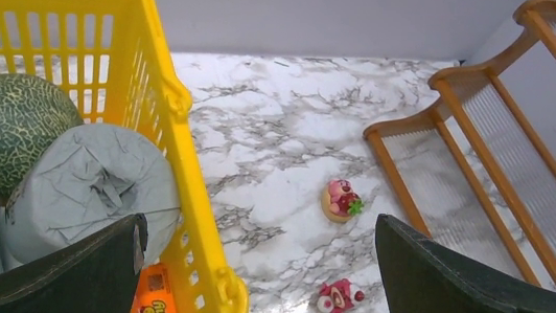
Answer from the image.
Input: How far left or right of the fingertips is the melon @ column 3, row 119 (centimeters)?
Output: 22.2 centimeters left
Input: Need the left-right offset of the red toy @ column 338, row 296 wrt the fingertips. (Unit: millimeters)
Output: 84 millimeters right
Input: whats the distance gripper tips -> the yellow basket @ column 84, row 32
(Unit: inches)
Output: around 13.5 inches
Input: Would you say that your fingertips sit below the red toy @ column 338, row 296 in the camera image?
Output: no
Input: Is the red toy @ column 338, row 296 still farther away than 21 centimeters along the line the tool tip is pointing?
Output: no
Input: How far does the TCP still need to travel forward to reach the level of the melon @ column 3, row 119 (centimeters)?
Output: around 16.9 centimeters
